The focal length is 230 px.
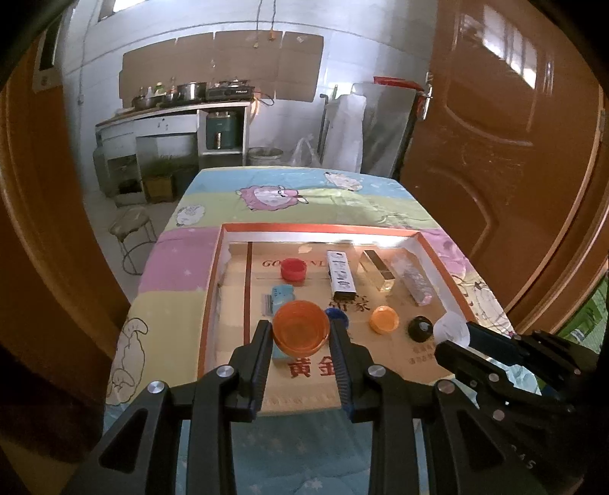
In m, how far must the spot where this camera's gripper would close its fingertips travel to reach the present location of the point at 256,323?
0.10

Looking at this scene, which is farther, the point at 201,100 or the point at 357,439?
the point at 201,100

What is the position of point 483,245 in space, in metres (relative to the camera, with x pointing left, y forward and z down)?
(-0.560, 0.558, -0.063)

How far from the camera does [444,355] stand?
0.12 m

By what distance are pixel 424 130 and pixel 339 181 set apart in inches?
26.68

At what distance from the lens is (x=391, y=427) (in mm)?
51

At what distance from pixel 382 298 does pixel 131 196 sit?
6.598 ft

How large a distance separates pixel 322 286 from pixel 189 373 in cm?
17.1

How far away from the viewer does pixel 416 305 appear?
0.27 m

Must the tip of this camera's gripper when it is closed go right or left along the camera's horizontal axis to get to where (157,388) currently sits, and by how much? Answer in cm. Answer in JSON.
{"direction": "left", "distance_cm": 5.1}

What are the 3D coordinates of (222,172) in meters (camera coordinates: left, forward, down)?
(0.189, 0.504, -0.224)

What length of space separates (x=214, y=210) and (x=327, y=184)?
0.836ft

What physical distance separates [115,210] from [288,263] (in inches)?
77.49

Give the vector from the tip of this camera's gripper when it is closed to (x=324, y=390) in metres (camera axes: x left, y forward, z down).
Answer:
(-0.020, 0.054, 0.074)

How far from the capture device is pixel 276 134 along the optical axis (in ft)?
5.79

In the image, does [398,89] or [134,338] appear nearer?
[134,338]

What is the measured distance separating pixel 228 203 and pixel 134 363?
1.016 feet

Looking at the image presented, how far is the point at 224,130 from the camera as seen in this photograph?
1369 millimetres

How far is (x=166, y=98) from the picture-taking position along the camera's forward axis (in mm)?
1061

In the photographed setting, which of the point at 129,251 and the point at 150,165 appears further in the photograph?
the point at 150,165

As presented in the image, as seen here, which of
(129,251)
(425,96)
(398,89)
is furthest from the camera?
(129,251)

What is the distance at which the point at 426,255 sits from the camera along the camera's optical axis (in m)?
0.32

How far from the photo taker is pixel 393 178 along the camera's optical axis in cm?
119.8

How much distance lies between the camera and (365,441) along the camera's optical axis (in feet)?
0.49

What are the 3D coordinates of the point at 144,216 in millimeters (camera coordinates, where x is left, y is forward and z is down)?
(797, 972, -252)

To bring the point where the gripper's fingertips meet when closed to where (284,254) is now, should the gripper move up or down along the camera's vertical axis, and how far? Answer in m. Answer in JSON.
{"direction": "up", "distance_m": 0.050}

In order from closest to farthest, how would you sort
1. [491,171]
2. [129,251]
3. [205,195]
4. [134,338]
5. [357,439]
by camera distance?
[357,439]
[134,338]
[205,195]
[491,171]
[129,251]
